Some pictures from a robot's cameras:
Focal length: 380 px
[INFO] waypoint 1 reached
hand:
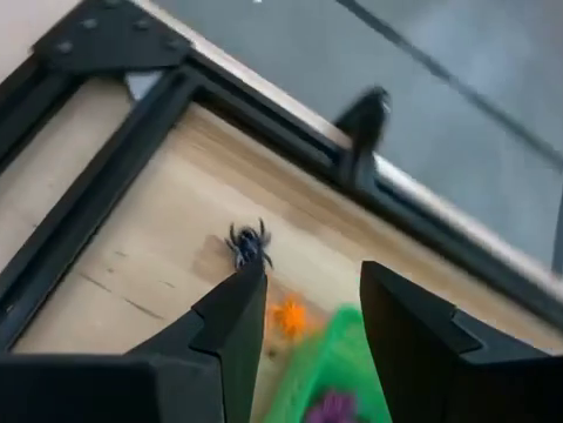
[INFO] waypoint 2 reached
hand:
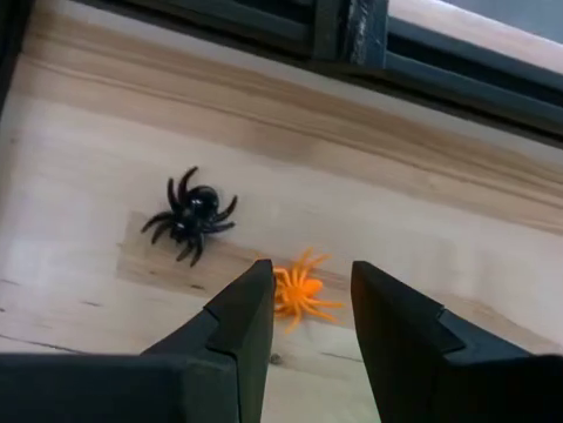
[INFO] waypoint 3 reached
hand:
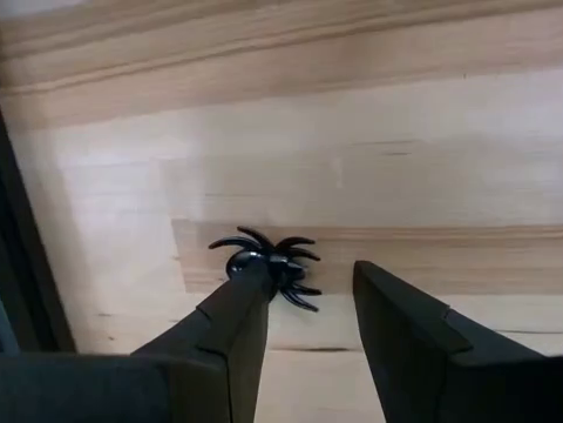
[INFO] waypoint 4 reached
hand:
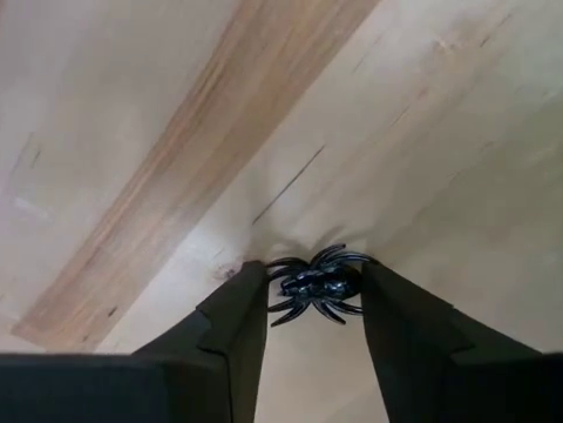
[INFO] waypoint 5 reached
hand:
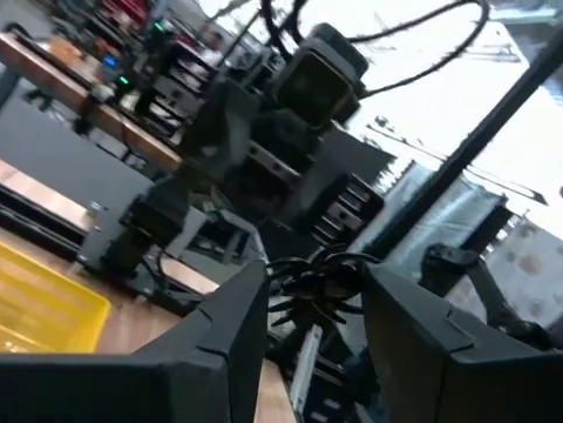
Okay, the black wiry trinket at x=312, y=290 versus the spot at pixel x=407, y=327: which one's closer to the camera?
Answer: The spot at pixel x=407, y=327
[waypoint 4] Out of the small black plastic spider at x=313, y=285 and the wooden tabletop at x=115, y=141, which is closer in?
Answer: The wooden tabletop
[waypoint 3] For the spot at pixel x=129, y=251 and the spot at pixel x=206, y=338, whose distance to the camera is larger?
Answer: The spot at pixel x=129, y=251
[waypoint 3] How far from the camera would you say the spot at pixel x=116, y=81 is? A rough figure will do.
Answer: Roughly 99mm
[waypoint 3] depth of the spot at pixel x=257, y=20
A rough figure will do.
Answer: Roughly 87mm
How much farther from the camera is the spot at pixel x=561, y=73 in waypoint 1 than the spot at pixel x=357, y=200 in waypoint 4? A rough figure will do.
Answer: 1675mm
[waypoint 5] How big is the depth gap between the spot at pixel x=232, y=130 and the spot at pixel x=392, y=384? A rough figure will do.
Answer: Roughly 145mm
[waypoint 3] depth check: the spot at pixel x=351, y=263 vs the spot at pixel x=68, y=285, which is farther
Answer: The spot at pixel x=68, y=285
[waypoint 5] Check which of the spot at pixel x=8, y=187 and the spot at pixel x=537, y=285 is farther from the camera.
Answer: The spot at pixel x=537, y=285
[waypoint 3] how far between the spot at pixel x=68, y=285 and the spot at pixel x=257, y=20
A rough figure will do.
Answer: Roughly 102mm
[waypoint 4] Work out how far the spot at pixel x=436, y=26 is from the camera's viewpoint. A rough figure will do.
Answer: Roughly 72mm
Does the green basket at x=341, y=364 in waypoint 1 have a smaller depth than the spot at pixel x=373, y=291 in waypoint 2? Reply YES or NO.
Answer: NO
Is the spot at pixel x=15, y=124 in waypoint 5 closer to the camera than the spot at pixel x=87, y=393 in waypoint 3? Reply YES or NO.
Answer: NO
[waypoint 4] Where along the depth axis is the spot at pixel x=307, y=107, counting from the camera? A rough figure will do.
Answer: Roughly 80mm
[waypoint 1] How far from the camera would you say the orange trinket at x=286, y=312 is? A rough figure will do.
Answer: Roughly 217mm
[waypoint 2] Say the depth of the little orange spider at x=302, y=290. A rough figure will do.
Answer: Roughly 142mm
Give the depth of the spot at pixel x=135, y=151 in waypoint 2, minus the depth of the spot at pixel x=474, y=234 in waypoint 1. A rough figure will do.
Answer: -135mm
